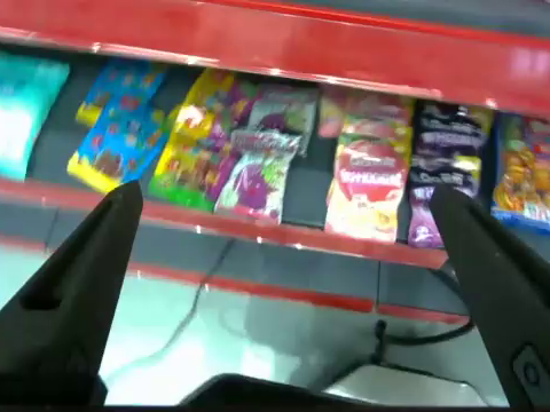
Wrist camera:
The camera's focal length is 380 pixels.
**Question:** Distance of the spot at pixel <209, 326> from the lens? [mm] No need to be exact.
**Answer:** 990 mm

**Question:** I'm trying to tell which is farther from the camera, the spot at pixel <353, 155> or the spot at pixel <197, 302>.
**Answer:** The spot at pixel <197, 302>

**Question:** camera-to-spot at pixel <315, 372> minus camera-to-spot at pixel <416, 229>? [mm] No need to be exact.
**Answer:** 404 mm

**Question:** From where this photo was taken, how far away is the spot at pixel <532, 221>? [mm] No need to be exact.
**Answer:** 580 mm

**Question:** Checking: how far is the spot at pixel <353, 155> from the spot at pixel <197, 302>? [mm] No need to be exact.
**Answer:** 627 mm

